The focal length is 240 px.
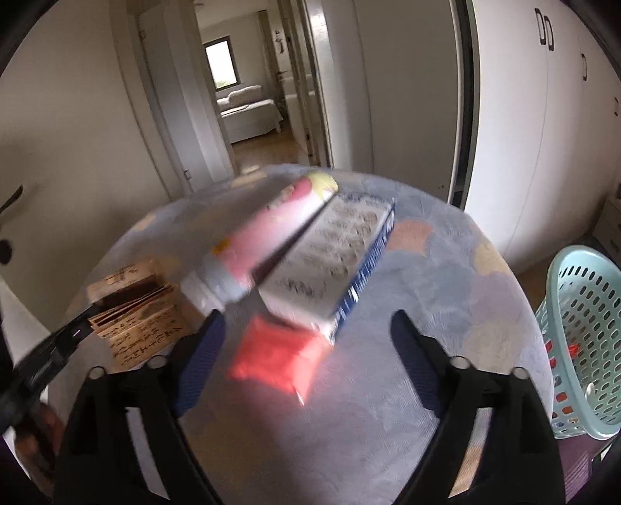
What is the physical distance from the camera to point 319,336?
0.14 m

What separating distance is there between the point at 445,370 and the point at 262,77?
5.24 meters

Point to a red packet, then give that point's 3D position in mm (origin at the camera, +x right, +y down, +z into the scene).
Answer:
(280,357), at (-18, 64, 136)

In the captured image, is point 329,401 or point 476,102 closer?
point 329,401

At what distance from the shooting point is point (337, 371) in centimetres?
14.5

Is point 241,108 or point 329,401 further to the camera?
point 241,108

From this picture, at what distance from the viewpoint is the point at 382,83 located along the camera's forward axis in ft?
2.18

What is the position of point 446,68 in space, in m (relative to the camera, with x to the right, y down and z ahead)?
(0.297, -0.399, 0.336)

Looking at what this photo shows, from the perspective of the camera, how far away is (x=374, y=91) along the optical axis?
74.6cm

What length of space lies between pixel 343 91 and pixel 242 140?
3011mm

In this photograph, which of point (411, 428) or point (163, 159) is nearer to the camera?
point (411, 428)

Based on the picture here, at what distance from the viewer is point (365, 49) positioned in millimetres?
645

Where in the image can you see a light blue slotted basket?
[582,342]

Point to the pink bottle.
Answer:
(271,241)

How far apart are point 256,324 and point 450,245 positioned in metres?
0.19

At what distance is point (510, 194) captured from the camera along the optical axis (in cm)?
50.5

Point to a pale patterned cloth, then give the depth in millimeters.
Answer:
(445,272), 182 millimeters

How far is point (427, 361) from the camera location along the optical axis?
0.235 ft

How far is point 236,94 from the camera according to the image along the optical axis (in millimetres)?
3557

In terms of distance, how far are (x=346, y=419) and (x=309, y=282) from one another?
0.09 m

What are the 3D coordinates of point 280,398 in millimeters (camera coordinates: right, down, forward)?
(-19, 97, 136)
